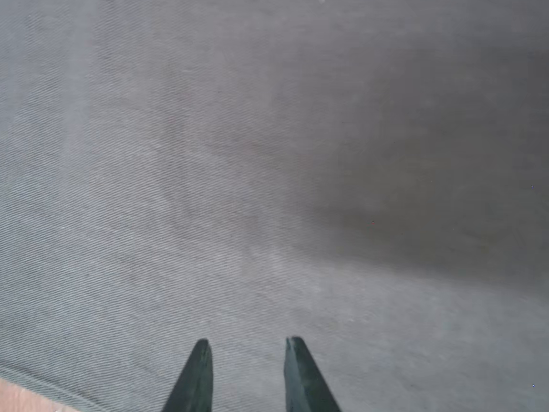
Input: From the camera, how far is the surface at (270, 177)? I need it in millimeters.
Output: 154
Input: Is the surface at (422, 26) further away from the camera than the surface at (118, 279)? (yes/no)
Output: No
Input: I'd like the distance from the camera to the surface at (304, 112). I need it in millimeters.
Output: 149
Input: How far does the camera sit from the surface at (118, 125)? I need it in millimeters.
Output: 161
